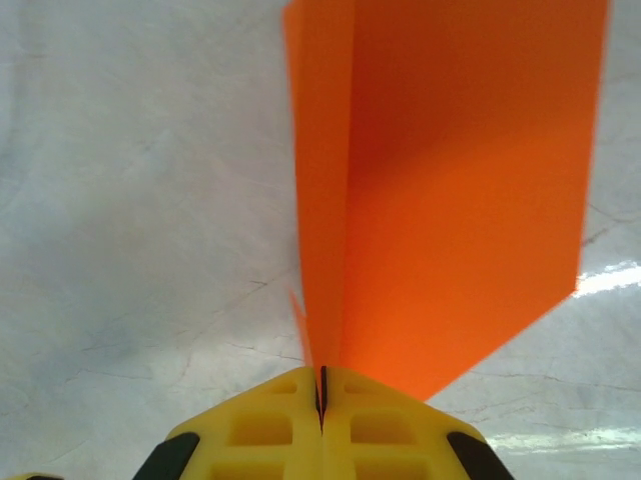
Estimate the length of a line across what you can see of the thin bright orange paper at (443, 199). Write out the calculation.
True size ≈ 9.9 cm
Edges: (297, 199), (585, 199)
Size in the image = 585 − 297 = 288 px
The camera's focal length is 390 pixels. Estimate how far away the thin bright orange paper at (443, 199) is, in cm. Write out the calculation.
Distance from the camera = focal length × true size ÷ size in the image = 390 × 9.9 ÷ 288 = 13.4 cm
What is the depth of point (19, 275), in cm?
24.5
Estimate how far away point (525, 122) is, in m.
0.12
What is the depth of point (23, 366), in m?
0.29
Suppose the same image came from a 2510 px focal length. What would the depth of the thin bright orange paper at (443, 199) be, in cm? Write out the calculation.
Distance from the camera = focal length × true size ÷ size in the image = 2510 × 9.9 ÷ 288 = 86.3 cm
